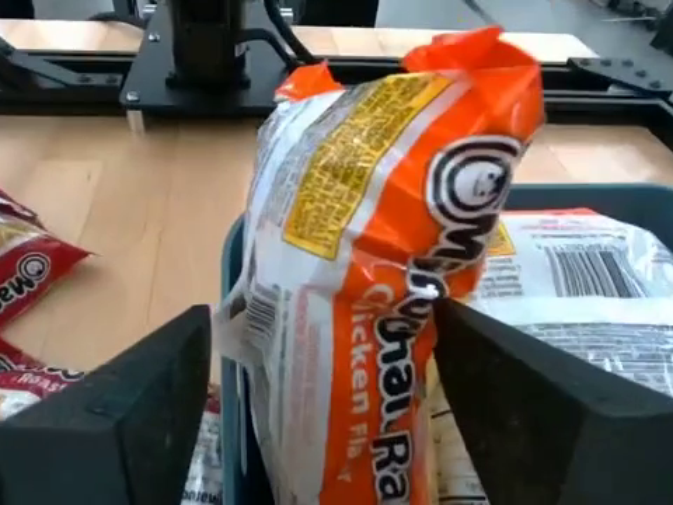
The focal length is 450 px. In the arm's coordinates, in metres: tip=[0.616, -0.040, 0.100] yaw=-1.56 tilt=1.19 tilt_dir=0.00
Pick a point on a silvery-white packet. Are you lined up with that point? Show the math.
Silvery-white packet: at (590, 274)
Going straight down, the gripper lands at: (319, 330)
Error right in the image: about 0.090 m
Error up in the image: about 0.033 m
Image right, in the arm's axes = (cos(yaw), sin(yaw)) = (cos(-1.56), sin(-1.56)) = (0.011, -1.000)
Image up, in the arm's axes = (-sin(yaw), cos(yaw)) = (1.000, 0.011)
Move = error right * image right + error up * image up = 0.090 * (0.011, -1.000) + 0.033 * (1.000, 0.011) = (0.034, -0.090) m
Target = tip + move = (0.616, -0.040) + (0.034, -0.090) = (0.650, -0.130) m
Length of the move = sqrt(0.034^2 + (-0.090)^2) = 0.096 m
Lined up (within 0.02 m)? 0.096 >= 0.02, so no
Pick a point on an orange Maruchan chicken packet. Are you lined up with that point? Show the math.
Orange Maruchan chicken packet: at (389, 240)
Going straight down, the gripper lands at: (319, 330)
Error right in the image: about 0.009 m
Error up in the image: about -0.007 m (as if seen from straight overhead; perspective puts the point's pixel above the landing spot)
Image right, in the arm's axes = (cos(yaw), sin(yaw)) = (cos(-1.56), sin(-1.56)) = (0.011, -1.000)
Image up, in the arm's axes = (-sin(yaw), cos(yaw)) = (1.000, 0.011)
Move = error right * image right + error up * image up = 0.009 * (0.011, -1.000) + (-0.007) * (1.000, 0.011) = (-0.007, -0.009) m
Target = tip + move = (0.616, -0.040) + (-0.007, -0.009) = (0.609, -0.049) m
Length of the move = sqrt((-0.007)^2 + (-0.009)^2) = 0.011 m
Lined up (within 0.02 m)? 0.011 < 0.02, so yes
